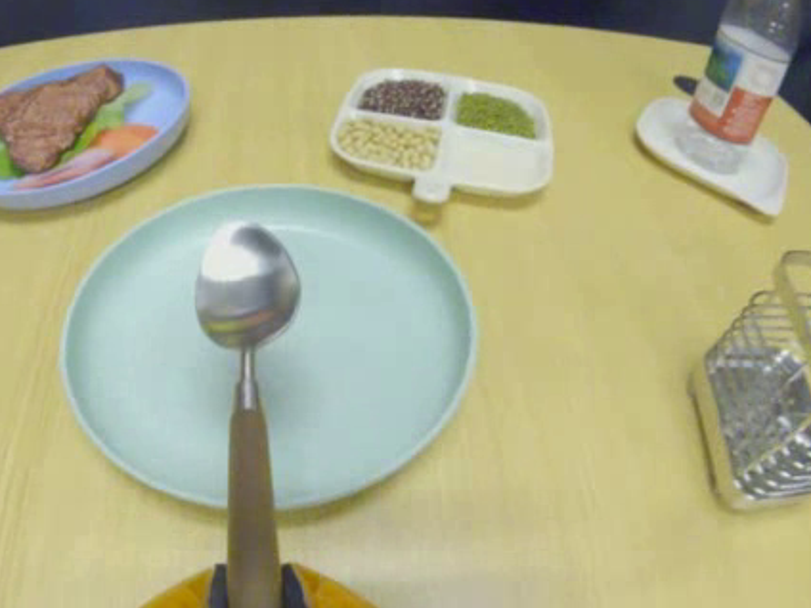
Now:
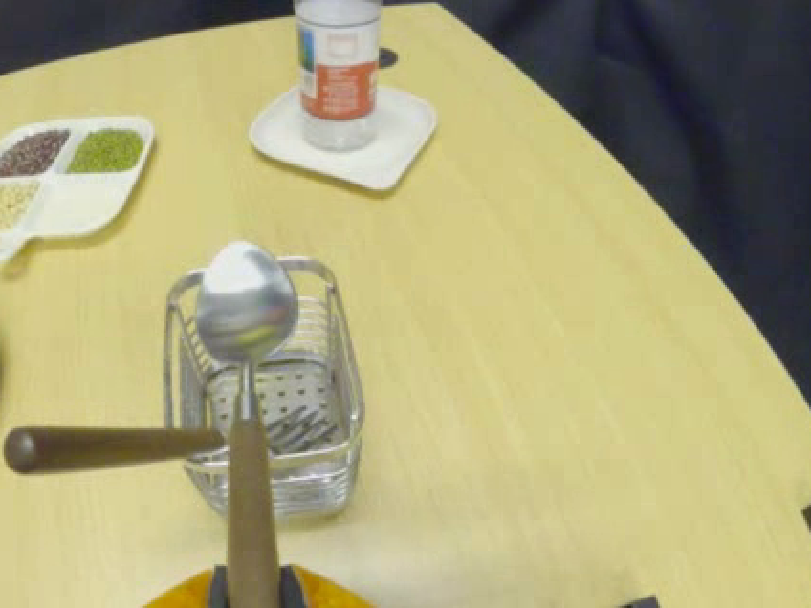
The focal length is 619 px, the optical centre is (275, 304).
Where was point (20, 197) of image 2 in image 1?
[419, 140]
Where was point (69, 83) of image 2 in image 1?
[397, 41]
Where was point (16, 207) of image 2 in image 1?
[417, 149]
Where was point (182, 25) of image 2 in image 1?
[479, 13]
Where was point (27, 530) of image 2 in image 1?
[523, 516]
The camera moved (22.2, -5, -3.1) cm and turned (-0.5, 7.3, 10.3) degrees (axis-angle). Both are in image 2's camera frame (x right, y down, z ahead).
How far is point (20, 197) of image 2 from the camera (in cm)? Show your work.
In image 1: (419, 140)
Lens distortion: too large to triangulate
Estimated depth ≈ 44.7 cm
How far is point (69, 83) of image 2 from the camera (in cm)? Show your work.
In image 1: (397, 41)
Lens distortion: too large to triangulate
Estimated depth ≈ 61.8 cm
